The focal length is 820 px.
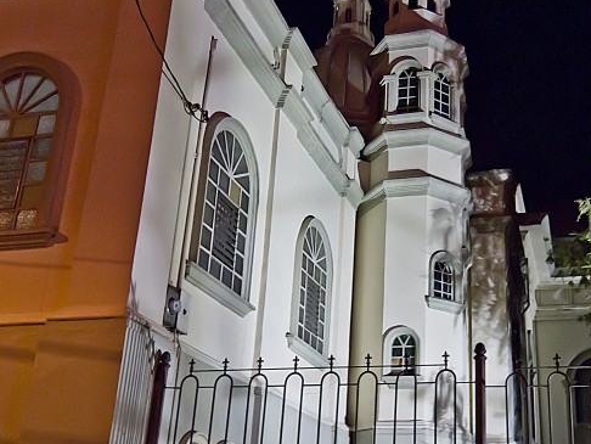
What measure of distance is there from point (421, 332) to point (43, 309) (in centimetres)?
731

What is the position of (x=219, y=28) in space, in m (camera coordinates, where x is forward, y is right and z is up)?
(10.45, -0.93, 2.40)

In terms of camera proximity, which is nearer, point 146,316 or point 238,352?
point 146,316

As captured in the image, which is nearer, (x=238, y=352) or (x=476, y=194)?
(x=238, y=352)

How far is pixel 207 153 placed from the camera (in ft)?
32.2

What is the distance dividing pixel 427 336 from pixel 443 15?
24.9ft

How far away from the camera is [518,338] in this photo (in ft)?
54.8

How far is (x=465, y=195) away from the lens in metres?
15.1

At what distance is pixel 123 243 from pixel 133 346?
1020mm

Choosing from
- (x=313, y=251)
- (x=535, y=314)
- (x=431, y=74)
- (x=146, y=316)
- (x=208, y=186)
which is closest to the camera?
(x=146, y=316)

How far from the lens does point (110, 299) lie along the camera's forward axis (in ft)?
25.8

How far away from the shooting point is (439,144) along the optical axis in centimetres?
1532

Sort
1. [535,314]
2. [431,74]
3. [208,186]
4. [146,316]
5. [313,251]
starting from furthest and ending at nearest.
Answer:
[535,314]
[431,74]
[313,251]
[208,186]
[146,316]

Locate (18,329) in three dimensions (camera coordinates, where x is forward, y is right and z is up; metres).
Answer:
(8.32, -2.72, -1.06)

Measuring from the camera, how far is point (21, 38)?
9945mm

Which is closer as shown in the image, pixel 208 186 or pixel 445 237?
pixel 208 186

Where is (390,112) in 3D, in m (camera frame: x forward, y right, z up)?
(15.95, 1.86, 2.13)

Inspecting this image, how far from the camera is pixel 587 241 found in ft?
44.3

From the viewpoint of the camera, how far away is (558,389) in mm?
19667

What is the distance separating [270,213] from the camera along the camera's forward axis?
1143cm

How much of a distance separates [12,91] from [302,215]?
463 centimetres

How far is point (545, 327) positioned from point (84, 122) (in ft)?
48.2

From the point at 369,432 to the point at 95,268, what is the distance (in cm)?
656
